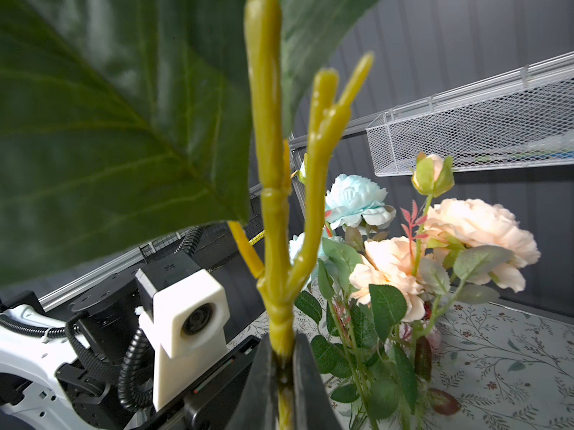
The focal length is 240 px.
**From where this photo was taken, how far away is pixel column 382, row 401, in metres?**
0.246 m.

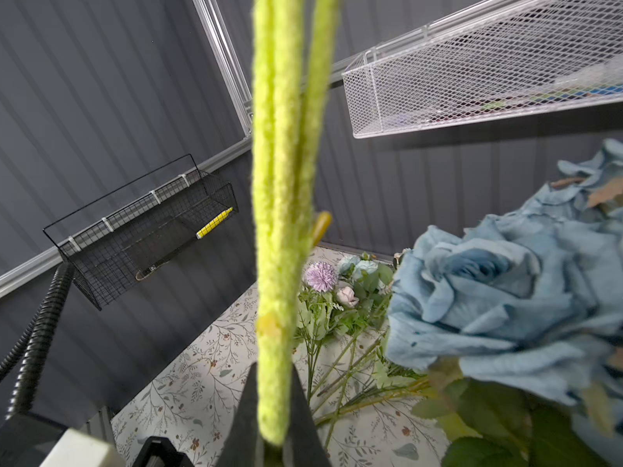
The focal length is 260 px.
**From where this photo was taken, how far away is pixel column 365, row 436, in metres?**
0.435 m.

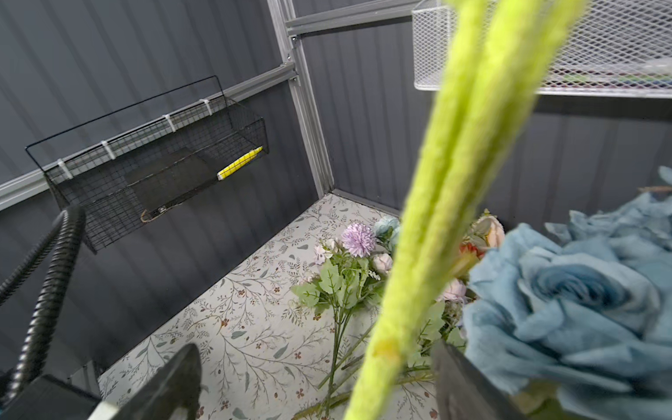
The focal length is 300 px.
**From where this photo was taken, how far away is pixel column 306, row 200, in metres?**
0.979 m.

